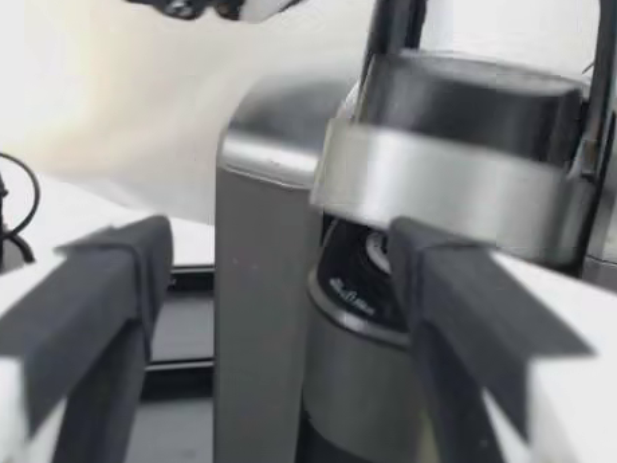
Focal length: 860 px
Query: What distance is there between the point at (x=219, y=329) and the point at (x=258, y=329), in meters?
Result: It comes to 0.023 meters.
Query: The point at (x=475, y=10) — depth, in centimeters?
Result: It's roughly 73.7 centimeters from the lens.
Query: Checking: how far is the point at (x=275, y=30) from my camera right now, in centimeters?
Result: 88.2 centimeters, roughly.
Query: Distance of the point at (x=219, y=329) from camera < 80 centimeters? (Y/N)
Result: Y
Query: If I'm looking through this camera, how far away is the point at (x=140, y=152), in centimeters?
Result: It's 98.2 centimeters away.
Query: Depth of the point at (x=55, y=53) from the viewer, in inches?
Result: It's about 38.0 inches away.
